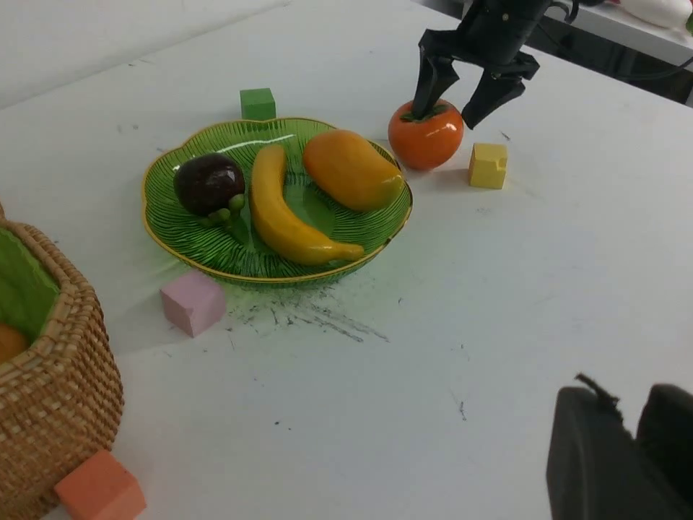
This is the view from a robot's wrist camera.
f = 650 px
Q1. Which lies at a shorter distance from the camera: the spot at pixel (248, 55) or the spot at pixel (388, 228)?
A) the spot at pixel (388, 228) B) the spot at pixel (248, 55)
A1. A

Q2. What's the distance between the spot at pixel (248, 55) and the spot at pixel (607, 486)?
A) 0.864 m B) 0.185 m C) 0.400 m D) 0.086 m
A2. A

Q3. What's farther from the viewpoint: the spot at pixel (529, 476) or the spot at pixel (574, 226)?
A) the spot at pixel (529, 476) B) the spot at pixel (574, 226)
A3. B

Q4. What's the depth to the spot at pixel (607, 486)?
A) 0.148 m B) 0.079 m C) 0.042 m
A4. B

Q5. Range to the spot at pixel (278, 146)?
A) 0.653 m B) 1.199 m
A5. A

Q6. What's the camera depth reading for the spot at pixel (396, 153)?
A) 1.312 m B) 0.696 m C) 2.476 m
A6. B

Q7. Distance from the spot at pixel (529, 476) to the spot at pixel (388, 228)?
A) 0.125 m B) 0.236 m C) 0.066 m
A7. B

